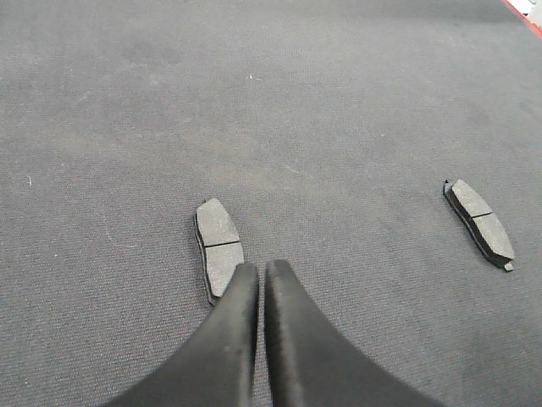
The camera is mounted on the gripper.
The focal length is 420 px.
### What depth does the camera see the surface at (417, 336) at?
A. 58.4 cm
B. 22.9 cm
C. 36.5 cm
C.

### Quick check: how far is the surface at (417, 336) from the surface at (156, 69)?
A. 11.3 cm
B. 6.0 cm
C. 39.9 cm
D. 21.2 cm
C.

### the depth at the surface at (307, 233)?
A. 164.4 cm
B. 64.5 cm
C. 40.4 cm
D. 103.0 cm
C.

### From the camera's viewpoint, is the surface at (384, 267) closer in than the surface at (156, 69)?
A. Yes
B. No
A.

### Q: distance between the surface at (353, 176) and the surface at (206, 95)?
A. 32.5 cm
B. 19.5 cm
B.

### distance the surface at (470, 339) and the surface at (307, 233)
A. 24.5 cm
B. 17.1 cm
B.

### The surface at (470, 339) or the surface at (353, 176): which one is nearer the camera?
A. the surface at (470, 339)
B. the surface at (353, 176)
A.

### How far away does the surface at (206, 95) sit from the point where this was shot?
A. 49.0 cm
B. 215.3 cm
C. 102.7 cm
A.

